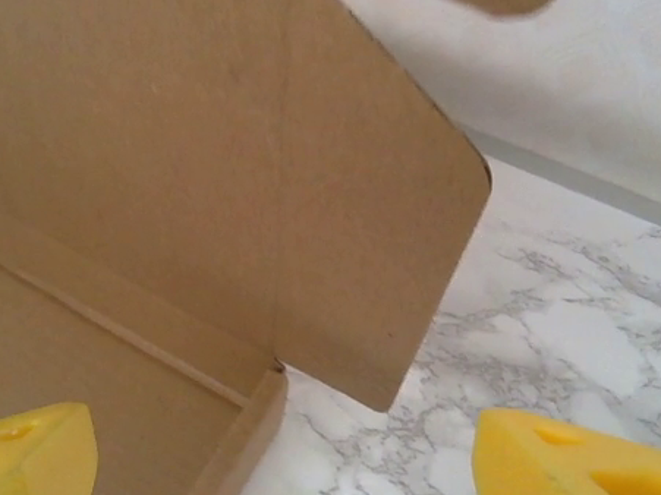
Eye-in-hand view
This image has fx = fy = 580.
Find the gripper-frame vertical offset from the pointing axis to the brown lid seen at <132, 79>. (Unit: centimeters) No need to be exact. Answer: up by 4 centimeters
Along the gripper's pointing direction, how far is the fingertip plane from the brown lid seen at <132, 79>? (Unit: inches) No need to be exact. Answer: 3 inches
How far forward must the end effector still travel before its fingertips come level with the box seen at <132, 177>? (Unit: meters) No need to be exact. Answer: 0.10 meters
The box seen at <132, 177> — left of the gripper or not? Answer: yep
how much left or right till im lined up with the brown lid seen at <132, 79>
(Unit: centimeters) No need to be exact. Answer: left by 4 centimeters
